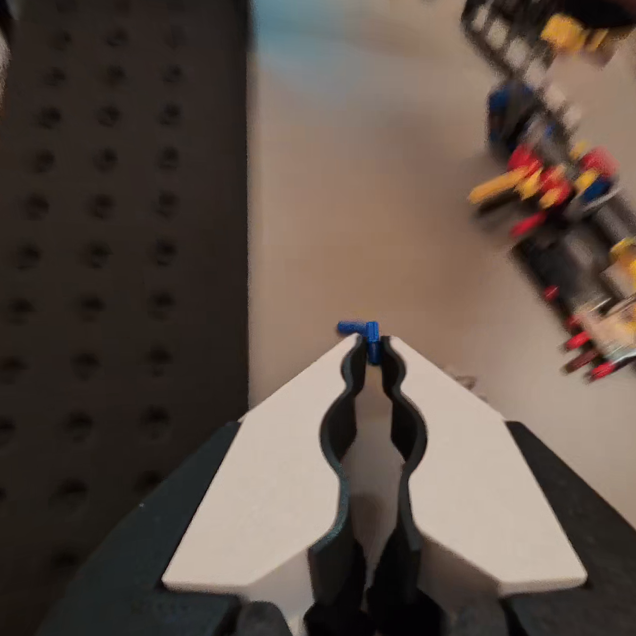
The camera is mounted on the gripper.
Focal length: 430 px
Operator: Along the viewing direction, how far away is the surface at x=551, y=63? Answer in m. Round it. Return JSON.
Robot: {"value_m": 0.23}
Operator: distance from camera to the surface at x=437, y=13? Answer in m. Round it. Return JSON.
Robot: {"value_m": 0.26}
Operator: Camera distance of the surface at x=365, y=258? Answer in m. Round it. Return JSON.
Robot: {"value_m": 0.20}
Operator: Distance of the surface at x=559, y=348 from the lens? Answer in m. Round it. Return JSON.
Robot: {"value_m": 0.17}
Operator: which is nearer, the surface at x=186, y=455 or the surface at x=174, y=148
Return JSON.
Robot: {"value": "surface at x=186, y=455"}
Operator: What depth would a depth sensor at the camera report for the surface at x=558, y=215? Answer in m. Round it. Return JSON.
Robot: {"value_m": 0.19}
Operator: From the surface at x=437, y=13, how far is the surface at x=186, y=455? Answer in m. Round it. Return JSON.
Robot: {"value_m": 0.27}
